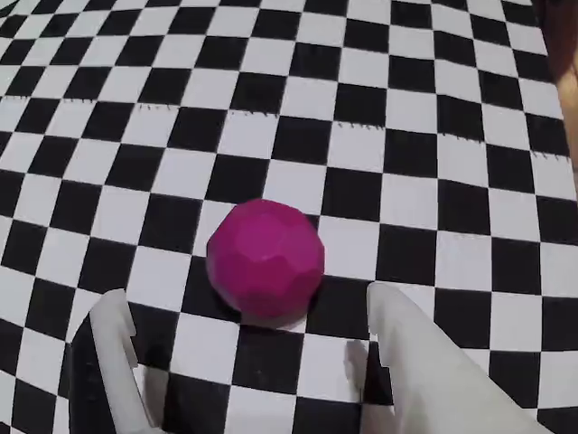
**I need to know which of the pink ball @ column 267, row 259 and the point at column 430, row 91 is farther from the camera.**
point at column 430, row 91

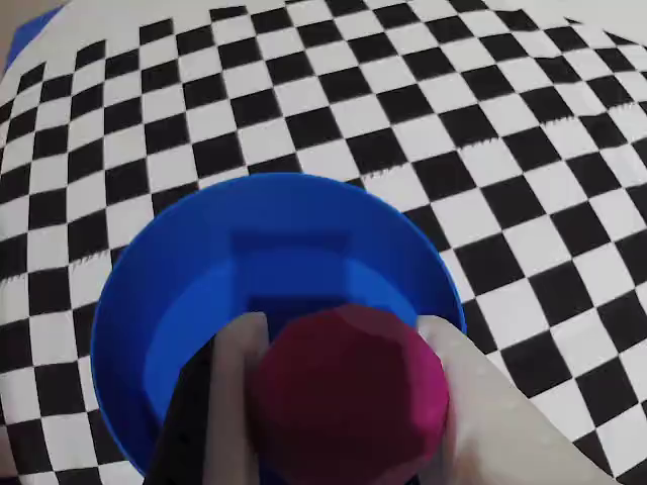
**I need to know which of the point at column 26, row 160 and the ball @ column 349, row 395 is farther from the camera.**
point at column 26, row 160

